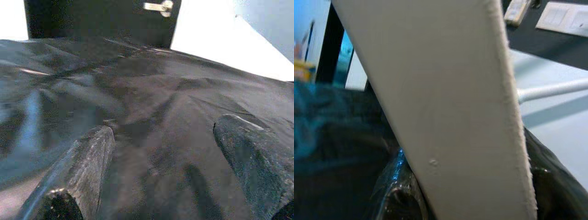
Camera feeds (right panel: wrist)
distance camera pixel (460, 179)
I need it in millimetres. Reply in plain English.
Pixel (460, 179) appears at a camera distance of 63 mm.

distance camera pixel (408, 138)
I need it in millimetres. Reply in plain English.
Pixel (408, 138) appears at a camera distance of 62 mm.

distance camera pixel (459, 193)
I need it in millimetres. Reply in plain English.
Pixel (459, 193) appears at a camera distance of 64 mm.

